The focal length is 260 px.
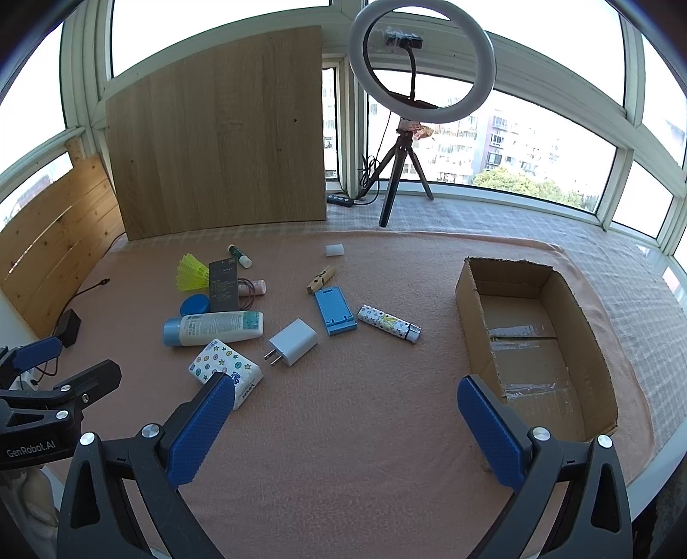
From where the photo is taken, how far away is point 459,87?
0.342 meters

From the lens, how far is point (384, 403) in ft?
0.856

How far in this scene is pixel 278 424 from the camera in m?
0.246

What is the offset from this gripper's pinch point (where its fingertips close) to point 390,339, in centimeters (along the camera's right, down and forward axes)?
(5.4, 1.4, 18.7)

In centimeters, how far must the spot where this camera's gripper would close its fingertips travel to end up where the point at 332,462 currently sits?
15.0

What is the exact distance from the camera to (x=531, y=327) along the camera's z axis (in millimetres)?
309

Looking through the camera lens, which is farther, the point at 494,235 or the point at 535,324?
the point at 494,235

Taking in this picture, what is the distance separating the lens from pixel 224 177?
45.9 centimetres

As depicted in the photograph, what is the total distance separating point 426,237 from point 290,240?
0.824 feet

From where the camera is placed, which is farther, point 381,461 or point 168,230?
point 168,230

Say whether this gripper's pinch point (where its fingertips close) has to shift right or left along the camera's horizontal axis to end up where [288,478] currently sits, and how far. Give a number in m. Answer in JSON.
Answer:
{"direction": "left", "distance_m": 0.055}

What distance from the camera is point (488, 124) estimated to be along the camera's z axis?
0.488m

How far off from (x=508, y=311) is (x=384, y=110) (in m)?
0.480

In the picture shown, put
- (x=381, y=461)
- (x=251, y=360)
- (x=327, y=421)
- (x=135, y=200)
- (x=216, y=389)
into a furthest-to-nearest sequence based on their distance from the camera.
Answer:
(x=135, y=200) > (x=251, y=360) > (x=327, y=421) > (x=381, y=461) > (x=216, y=389)

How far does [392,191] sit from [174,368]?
47.0 centimetres

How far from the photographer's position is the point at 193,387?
270 millimetres

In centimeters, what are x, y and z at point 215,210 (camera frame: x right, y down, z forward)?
(-27.9, -18.8, 50.0)

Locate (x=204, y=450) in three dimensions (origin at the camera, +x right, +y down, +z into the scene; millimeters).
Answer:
(-49, 53, 72)

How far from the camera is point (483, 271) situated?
33.2 cm

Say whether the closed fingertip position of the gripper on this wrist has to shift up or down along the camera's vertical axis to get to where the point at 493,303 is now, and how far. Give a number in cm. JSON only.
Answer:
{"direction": "up", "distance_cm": 2.9}

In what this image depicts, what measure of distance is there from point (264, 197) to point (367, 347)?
1.207 feet

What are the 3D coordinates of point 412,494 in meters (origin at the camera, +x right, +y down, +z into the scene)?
(0.063, 0.182, 0.191)

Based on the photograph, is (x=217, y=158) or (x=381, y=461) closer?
(x=381, y=461)

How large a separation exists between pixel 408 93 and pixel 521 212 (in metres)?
0.432

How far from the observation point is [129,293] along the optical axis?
389 millimetres

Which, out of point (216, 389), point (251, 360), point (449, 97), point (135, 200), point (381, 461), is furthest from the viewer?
point (135, 200)

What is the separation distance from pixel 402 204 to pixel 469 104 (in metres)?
0.291
